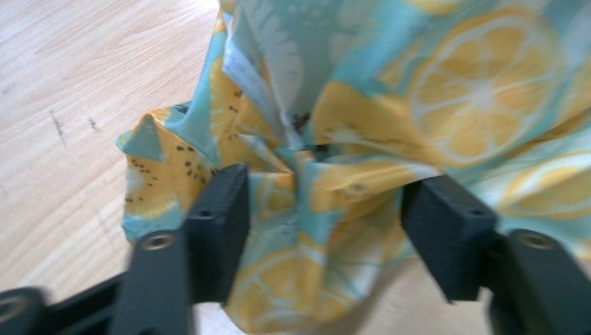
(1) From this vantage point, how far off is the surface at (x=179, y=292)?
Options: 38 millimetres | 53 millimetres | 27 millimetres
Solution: 53 millimetres
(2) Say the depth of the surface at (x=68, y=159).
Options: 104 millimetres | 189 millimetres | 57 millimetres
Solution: 189 millimetres
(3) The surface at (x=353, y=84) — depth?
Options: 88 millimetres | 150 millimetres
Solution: 88 millimetres
